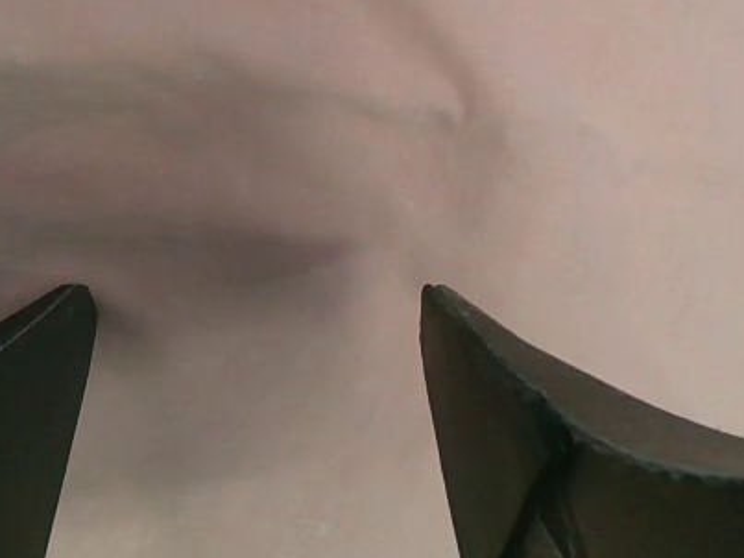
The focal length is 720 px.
(1) from the fingertips, is the cloth at column 263, row 34 under 10 cm away
True or false?
Solution: true
